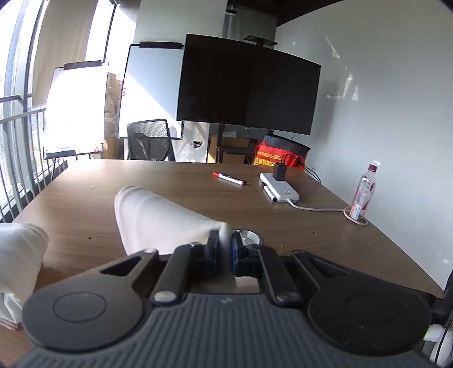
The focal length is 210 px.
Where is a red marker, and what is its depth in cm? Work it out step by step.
Location: (220, 175)
Edges: (212, 172), (247, 184)
Size in pixels = √((247 - 212)² + (184 - 172)²) = 37 px
True size ≈ 15.7 cm
Distance = focal length · true size / size in pixels = 210 · 15.7 / 37 = 89.1 cm
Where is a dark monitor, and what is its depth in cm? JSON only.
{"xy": [232, 82], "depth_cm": 166.5}
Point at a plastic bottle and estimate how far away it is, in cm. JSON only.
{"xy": [367, 184], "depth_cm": 59.4}
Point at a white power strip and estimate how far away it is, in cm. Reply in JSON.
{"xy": [279, 190], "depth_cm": 75.1}
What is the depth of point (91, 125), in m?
1.493
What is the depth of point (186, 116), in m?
1.705
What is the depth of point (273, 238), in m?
0.527
